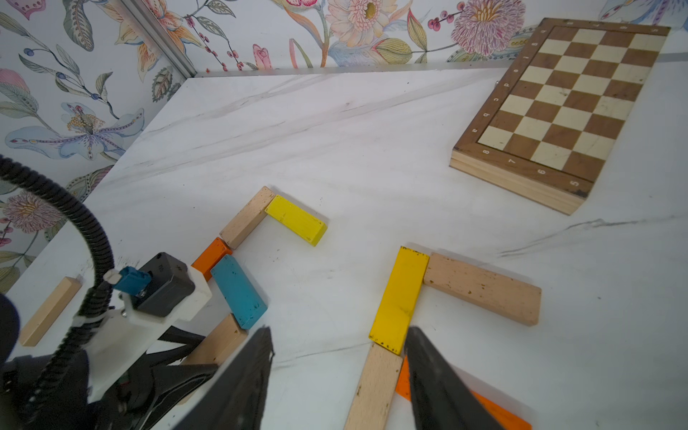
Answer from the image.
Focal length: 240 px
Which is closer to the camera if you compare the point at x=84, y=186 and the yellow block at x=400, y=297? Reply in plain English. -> Between the point at x=84, y=186 and the yellow block at x=400, y=297, the one that comes first in depth is the yellow block at x=400, y=297.
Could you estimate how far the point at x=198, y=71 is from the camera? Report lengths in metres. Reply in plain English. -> Seen from the camera, the point at x=198, y=71 lies at a depth of 0.67 metres.
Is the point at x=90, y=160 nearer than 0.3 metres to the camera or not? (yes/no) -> No.
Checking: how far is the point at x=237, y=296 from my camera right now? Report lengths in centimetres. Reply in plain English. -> The range from the camera to the point at x=237, y=296 is 28 centimetres.
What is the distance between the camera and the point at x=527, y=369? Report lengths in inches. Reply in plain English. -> The estimated depth of the point at x=527, y=369 from the camera is 8 inches.
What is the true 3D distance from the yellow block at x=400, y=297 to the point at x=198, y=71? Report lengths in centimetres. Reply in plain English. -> The actual distance between the yellow block at x=400, y=297 and the point at x=198, y=71 is close to 76 centimetres.
